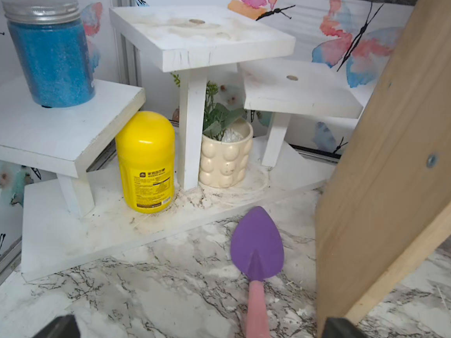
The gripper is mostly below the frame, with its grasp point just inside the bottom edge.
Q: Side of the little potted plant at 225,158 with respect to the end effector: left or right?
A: Right.
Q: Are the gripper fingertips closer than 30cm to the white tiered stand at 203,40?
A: Yes.
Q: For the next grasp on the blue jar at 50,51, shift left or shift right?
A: Left.
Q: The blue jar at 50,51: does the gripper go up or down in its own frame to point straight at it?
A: Up.
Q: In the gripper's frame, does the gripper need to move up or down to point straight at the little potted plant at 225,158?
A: Down.
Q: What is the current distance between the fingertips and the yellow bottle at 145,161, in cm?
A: About 23.5cm.
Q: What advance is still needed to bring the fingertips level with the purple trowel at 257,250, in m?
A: About 0.210m.
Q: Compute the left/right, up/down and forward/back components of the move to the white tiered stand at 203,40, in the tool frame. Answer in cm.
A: 0.3cm to the right, 8.7cm up and 19.7cm forward.
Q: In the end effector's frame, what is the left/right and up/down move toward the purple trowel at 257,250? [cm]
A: 7.7cm to the right and 14.6cm down.
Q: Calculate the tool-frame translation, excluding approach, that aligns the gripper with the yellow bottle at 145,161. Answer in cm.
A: 6.3cm to the left and 3.2cm down.
